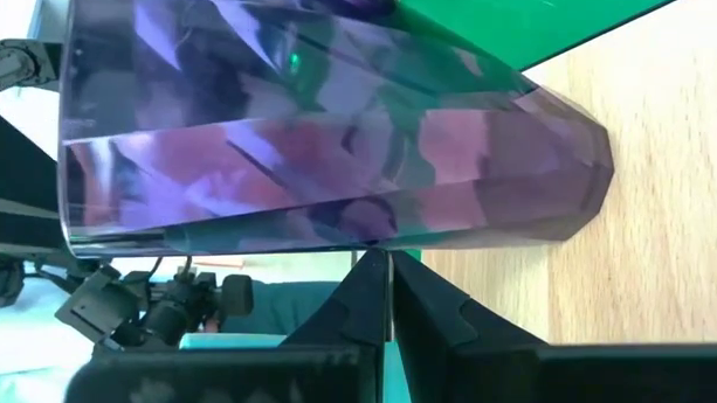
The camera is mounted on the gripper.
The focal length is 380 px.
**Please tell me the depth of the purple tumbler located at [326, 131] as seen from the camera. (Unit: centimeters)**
8.8 cm

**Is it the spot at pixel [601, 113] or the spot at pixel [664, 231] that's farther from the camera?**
The spot at pixel [601, 113]

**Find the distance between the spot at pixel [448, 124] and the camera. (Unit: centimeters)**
9.6 cm

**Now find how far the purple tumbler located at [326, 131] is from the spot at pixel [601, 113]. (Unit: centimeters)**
11.8 cm

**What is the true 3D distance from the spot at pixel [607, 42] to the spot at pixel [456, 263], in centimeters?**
11.9 cm

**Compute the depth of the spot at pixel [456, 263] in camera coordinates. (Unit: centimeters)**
20.3 cm

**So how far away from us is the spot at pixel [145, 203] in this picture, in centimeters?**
8.2 cm

